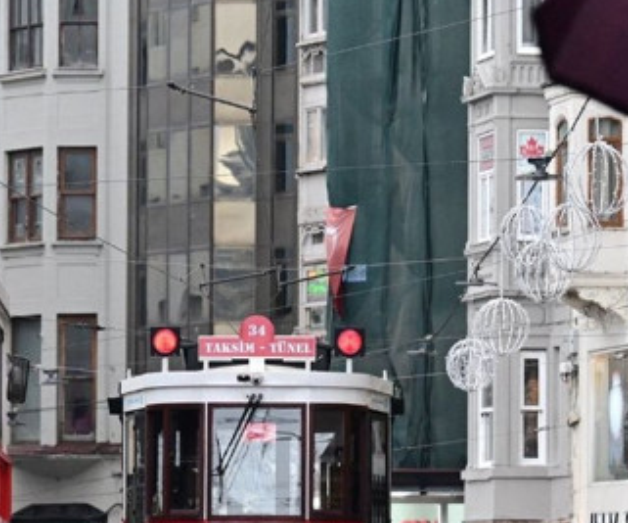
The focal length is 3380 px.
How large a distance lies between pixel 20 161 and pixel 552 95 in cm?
2549

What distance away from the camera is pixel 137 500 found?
3030 cm

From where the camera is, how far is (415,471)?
63.2 meters

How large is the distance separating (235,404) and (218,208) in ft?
150

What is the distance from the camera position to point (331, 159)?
6707 centimetres

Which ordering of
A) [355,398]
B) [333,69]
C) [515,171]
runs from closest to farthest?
1. [355,398]
2. [515,171]
3. [333,69]

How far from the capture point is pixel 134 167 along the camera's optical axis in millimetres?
76180

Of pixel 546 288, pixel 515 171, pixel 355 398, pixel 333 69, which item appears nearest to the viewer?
pixel 355 398

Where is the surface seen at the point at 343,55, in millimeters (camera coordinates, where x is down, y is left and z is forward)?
(-4073, -581, 67182)

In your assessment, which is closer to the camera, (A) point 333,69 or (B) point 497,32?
(B) point 497,32

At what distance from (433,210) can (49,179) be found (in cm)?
1504

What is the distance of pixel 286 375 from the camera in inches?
1166

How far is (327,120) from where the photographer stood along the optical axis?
68.7 meters

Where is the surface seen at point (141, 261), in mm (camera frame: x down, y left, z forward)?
(-1, 3869, 75954)

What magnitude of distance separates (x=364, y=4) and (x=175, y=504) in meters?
37.5

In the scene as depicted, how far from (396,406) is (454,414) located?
1288 inches

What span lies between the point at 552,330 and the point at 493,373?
1424 mm

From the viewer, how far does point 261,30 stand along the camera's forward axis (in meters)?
74.9

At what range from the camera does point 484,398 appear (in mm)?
58878

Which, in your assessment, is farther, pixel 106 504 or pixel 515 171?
pixel 106 504

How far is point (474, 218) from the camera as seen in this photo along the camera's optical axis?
192ft

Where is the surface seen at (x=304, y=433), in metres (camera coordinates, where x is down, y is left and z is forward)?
(1.50, 0.08, 29.37)
